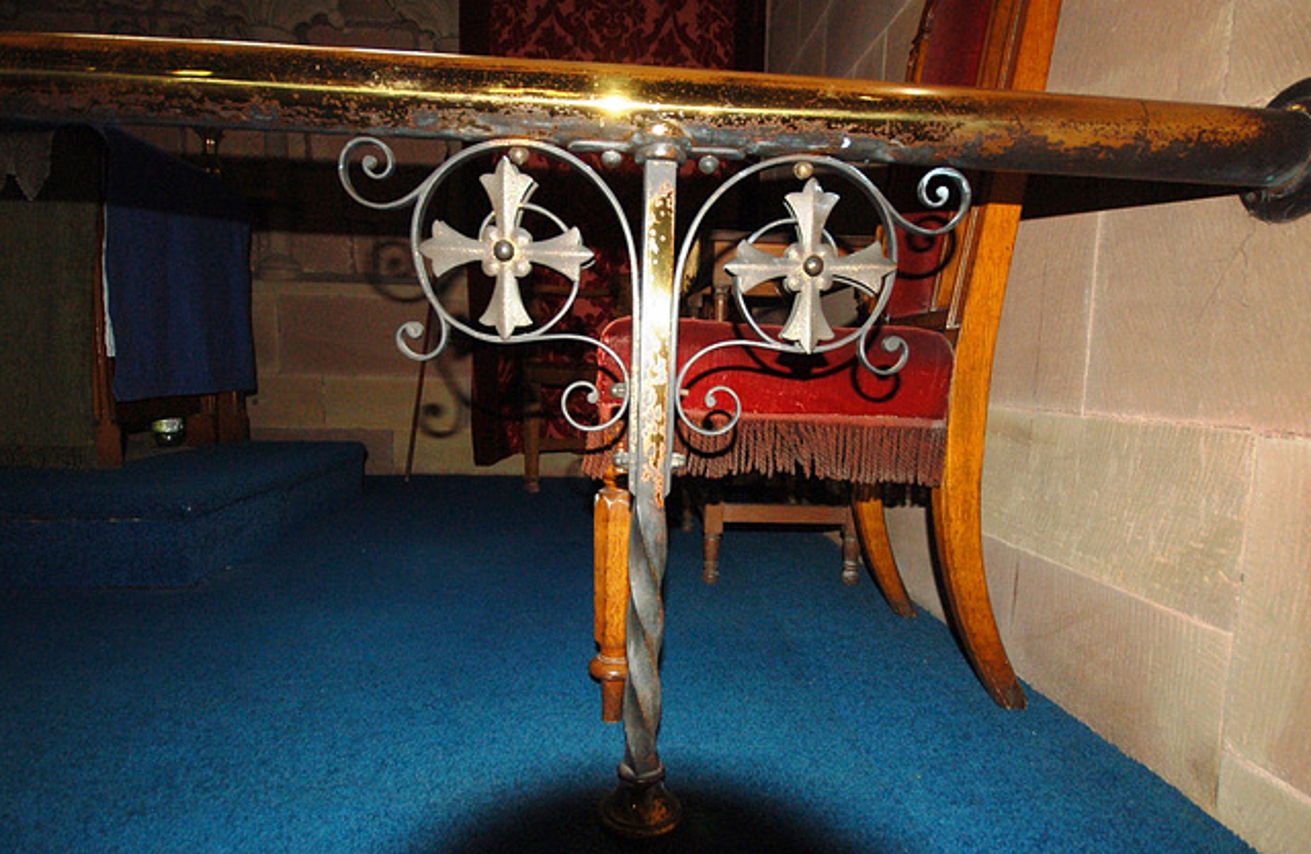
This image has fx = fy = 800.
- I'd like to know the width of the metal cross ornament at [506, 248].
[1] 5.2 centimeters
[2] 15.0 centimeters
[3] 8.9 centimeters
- [2]
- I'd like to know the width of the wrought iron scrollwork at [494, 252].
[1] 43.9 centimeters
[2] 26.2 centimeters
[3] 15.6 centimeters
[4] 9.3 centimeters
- [2]
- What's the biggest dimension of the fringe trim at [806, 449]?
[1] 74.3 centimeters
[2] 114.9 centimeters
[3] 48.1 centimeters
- [3]
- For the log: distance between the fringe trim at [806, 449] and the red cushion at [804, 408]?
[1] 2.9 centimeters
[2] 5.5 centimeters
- [2]
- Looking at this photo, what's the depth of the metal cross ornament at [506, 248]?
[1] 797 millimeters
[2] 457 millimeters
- [1]
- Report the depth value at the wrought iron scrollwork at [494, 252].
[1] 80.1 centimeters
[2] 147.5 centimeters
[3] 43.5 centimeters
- [1]
